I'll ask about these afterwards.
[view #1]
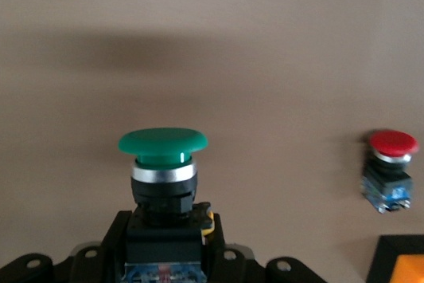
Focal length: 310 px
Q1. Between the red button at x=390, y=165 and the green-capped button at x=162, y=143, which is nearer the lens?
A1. The green-capped button

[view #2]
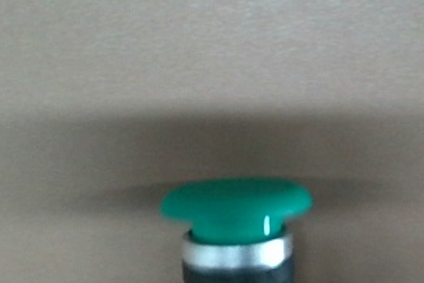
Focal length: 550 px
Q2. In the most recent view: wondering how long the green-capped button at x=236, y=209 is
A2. 3.9 centimetres

